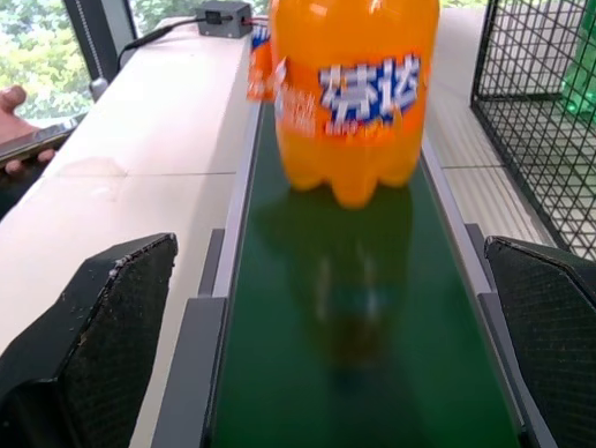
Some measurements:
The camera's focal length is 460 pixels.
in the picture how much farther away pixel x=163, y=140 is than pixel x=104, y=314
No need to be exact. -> approximately 13 in
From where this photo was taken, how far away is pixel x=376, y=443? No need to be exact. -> approximately 5 in
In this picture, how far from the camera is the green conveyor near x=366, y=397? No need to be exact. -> approximately 6 in
